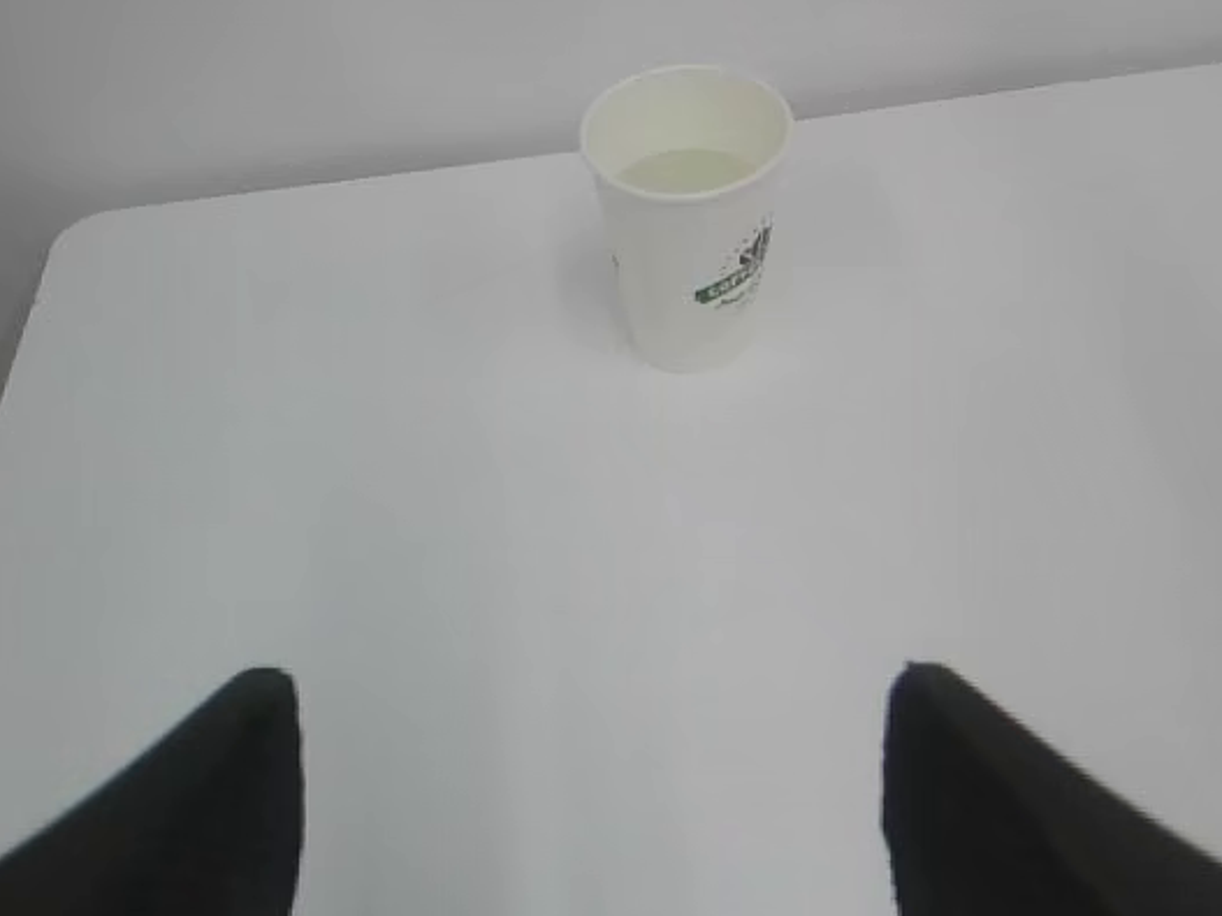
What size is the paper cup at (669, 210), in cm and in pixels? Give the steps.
True size: about 13.0 cm
Edge pixels: (639, 354), (700, 66)
Apparent size = sqrt((700 - 639)^2 + (354 - 66)^2) = 294 px
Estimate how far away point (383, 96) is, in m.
0.638
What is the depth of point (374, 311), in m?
0.586
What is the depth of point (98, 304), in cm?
61.3
